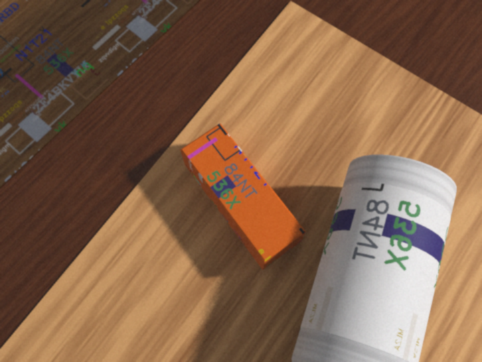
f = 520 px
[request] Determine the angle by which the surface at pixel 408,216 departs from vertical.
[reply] 85°
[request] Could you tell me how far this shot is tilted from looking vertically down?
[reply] 19°
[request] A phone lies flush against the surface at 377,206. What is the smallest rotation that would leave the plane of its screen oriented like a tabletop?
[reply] 25°
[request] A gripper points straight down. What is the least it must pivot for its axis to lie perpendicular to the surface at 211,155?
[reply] 0°
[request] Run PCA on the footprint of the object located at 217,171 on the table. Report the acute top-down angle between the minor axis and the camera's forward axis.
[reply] 54°
